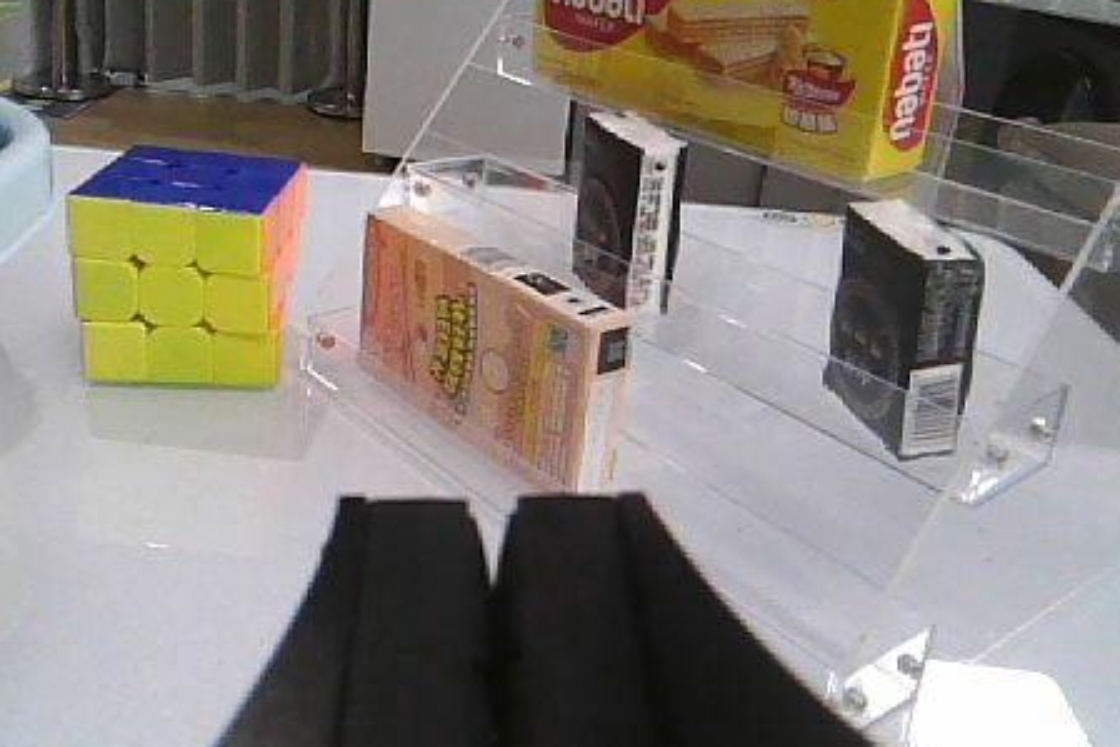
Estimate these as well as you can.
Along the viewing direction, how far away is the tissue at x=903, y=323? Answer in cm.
40.1 cm

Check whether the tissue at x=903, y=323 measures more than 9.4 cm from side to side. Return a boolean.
false

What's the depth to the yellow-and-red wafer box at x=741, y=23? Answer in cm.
50.3 cm

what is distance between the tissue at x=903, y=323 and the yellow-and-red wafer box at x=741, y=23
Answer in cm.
15.8 cm

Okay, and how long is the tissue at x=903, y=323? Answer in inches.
3.2 in

